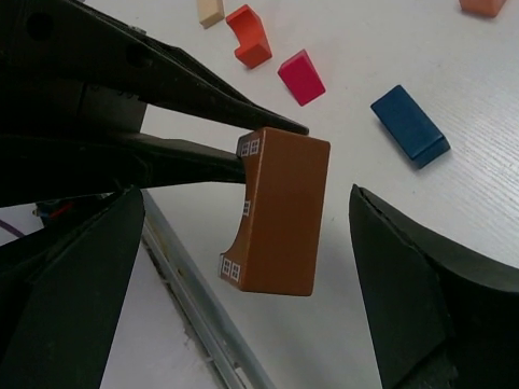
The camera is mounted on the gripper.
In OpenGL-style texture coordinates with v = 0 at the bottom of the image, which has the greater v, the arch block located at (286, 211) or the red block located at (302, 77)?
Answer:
The red block.
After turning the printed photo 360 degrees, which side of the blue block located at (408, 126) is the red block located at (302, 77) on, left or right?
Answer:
Left.
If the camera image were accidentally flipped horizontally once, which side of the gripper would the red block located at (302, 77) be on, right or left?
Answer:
Left.
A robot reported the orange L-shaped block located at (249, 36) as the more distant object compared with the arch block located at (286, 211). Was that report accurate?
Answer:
Yes.
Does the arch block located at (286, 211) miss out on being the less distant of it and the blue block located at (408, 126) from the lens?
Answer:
No.
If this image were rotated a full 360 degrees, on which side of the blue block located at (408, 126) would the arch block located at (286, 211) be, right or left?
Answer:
Left.
